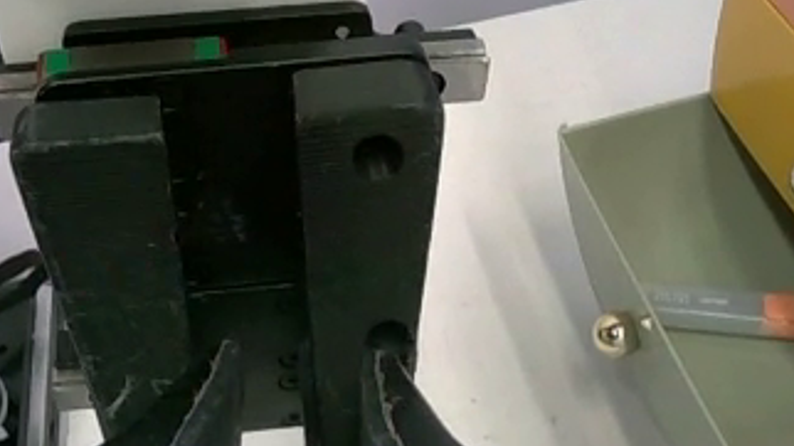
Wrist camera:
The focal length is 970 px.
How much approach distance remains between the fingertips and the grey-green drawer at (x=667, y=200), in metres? 0.273 m.
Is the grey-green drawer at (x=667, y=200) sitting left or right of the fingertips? Right.
